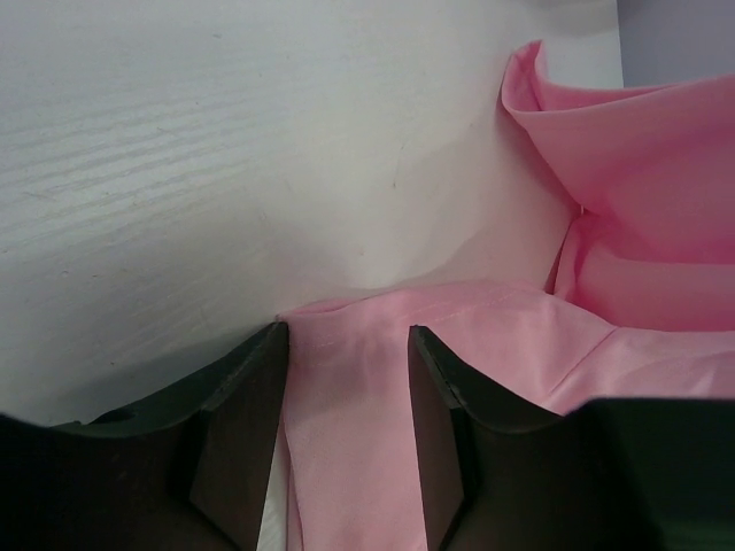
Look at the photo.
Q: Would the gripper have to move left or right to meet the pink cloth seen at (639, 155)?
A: Right.
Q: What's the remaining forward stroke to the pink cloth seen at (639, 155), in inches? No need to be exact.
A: About 5 in.
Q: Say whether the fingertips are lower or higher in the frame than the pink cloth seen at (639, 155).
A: Lower.
